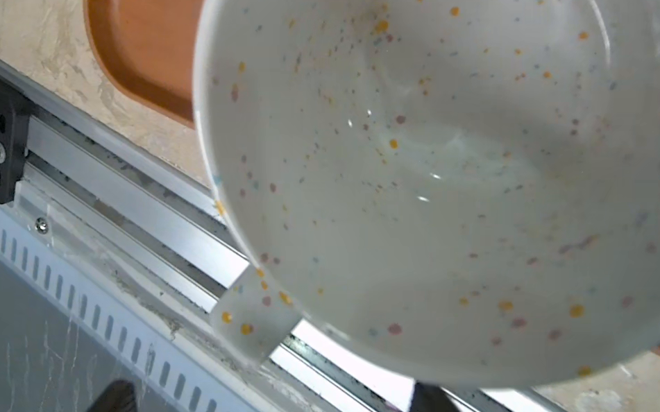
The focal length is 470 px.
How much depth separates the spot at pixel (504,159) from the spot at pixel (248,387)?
0.091m.
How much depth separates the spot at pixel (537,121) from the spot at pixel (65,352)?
0.151m.
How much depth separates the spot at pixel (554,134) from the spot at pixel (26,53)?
0.090m.
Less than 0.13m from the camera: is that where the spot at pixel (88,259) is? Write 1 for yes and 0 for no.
0
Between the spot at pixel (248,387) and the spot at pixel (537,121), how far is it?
0.180m.
